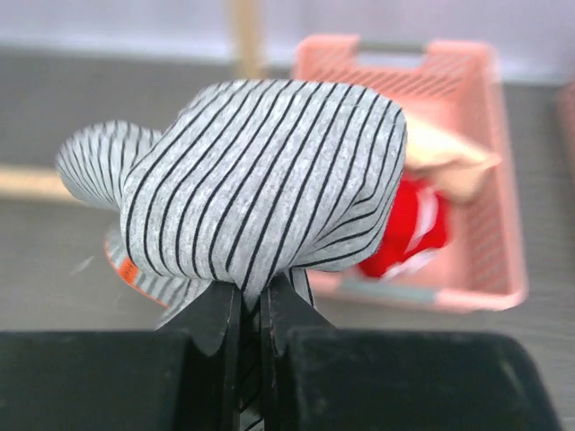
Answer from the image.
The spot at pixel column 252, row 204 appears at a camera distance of 10.9 cm.
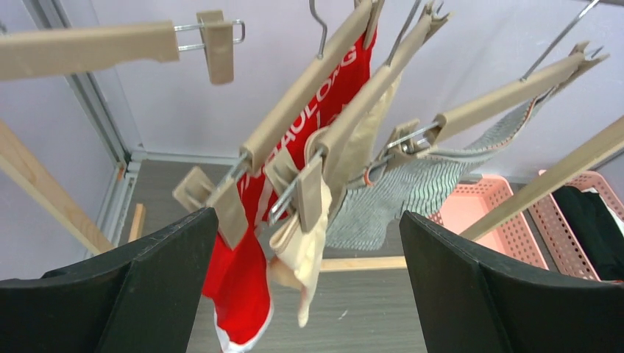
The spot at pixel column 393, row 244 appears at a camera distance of 70.5 cm.
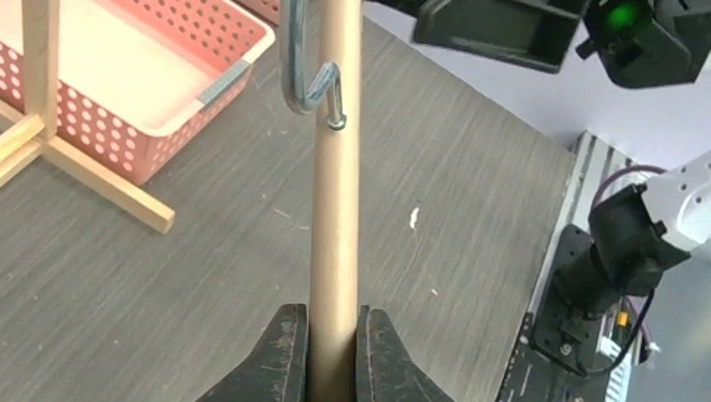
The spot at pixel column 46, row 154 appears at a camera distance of 55.0 cm.
